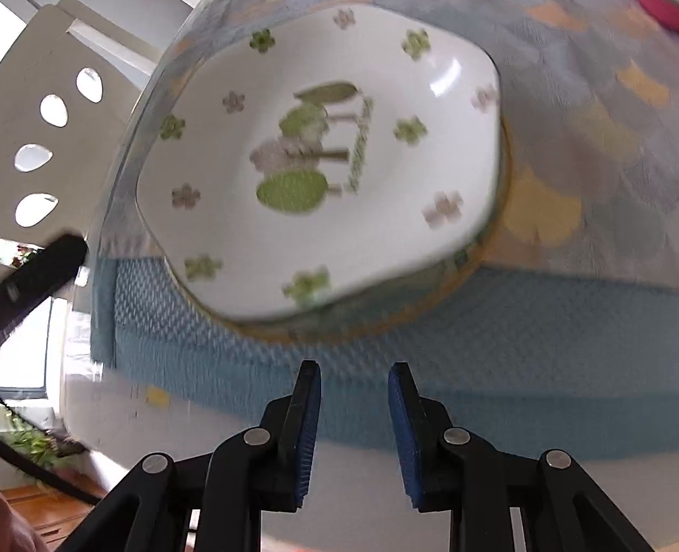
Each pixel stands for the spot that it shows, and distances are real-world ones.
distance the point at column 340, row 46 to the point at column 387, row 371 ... 19.3 cm
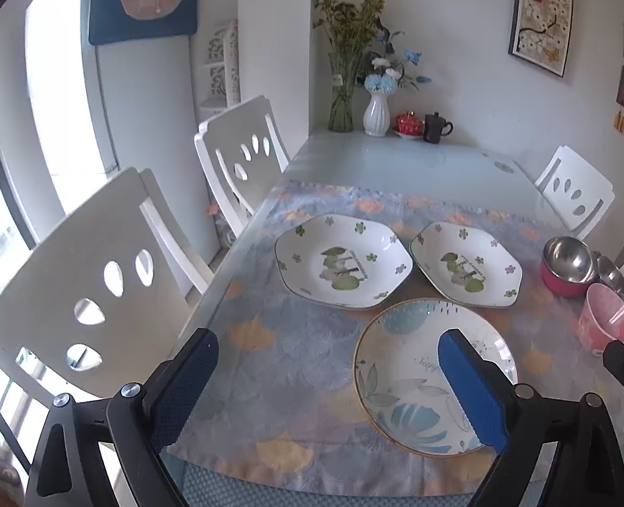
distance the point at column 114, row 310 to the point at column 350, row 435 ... 35.5 cm
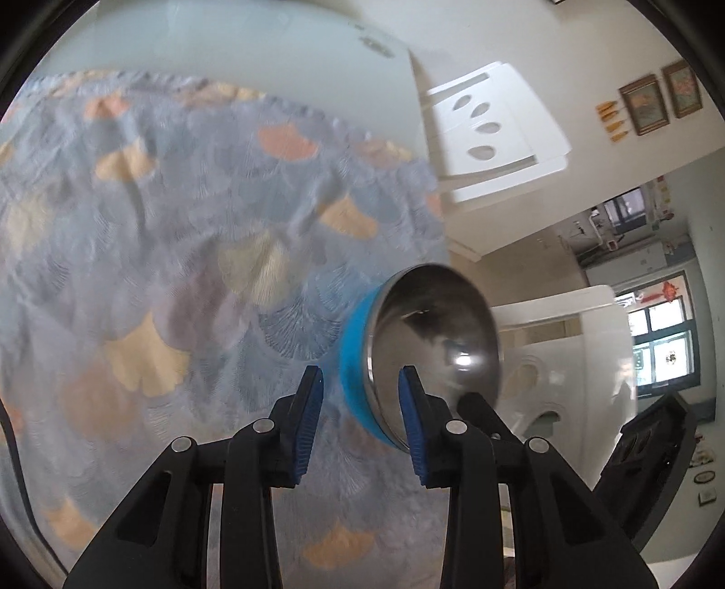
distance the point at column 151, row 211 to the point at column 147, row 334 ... 8.3 cm
